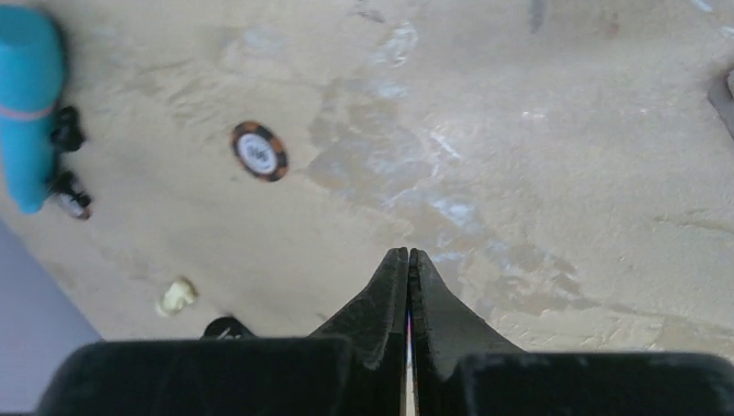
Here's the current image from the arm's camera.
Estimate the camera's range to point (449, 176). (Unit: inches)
~9.3 in

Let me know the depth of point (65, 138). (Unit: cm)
~37.1 cm

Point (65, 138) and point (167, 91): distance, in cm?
~12.1 cm

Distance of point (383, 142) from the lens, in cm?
~24.4 cm

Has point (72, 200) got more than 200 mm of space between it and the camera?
yes

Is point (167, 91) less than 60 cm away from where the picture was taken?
yes

